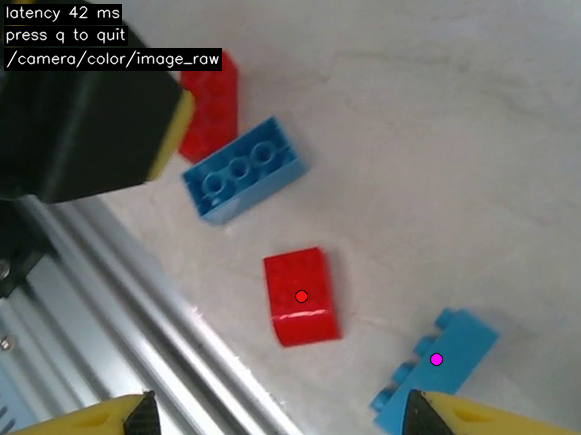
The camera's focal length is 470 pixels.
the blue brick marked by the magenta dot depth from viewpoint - 7.9 inches
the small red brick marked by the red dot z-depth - 9.4 inches
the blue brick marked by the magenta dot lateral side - Right
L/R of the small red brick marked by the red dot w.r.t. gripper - Right
